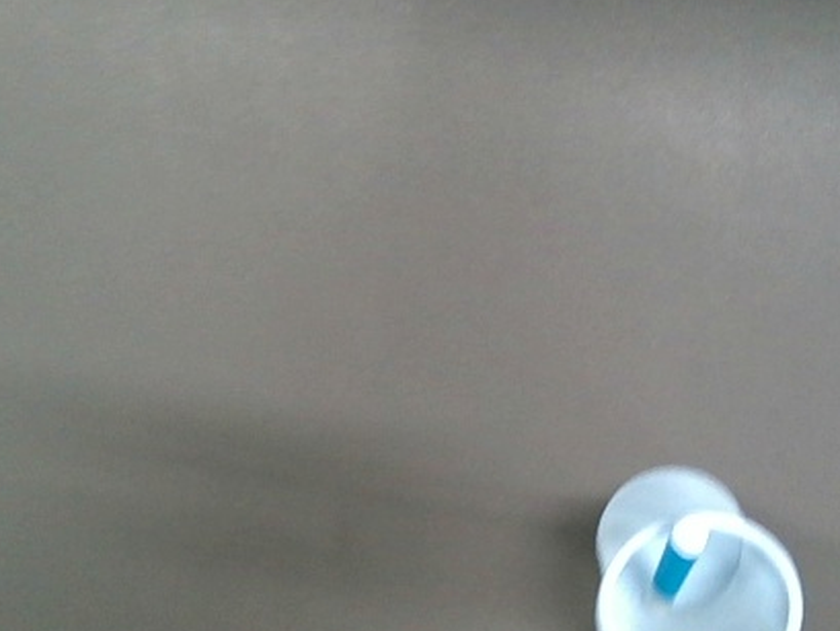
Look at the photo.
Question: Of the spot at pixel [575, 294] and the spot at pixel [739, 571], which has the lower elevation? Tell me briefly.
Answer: The spot at pixel [575, 294] is lower.

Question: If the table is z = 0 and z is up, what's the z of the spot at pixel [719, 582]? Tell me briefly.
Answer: It's 24 millimetres up.

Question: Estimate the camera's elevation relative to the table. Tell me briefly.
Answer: It's 440 millimetres up.

